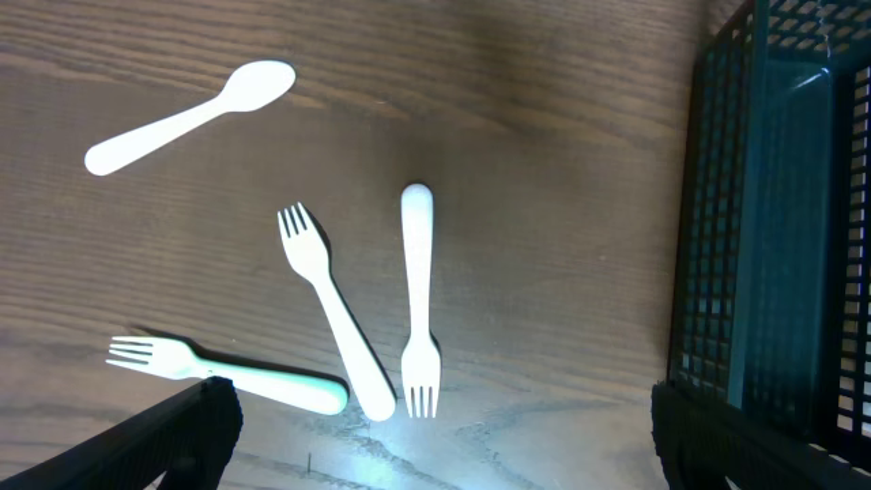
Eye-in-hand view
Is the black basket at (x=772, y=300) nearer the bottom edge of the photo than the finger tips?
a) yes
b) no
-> b
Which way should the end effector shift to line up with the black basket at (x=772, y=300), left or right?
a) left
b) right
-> b
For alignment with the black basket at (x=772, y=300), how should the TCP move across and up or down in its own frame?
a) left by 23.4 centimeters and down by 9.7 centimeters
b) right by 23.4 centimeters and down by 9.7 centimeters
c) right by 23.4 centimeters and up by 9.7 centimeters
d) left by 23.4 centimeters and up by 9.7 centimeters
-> b
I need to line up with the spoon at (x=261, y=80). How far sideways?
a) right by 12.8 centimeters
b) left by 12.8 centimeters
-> b
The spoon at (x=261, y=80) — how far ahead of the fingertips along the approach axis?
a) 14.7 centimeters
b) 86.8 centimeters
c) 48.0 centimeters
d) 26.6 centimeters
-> d
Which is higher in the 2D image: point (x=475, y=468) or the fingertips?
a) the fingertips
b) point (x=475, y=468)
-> a
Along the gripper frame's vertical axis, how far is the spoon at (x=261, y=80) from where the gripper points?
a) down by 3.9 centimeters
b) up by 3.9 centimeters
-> b
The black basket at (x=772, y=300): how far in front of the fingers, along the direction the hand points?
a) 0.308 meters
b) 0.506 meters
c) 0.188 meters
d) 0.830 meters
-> c
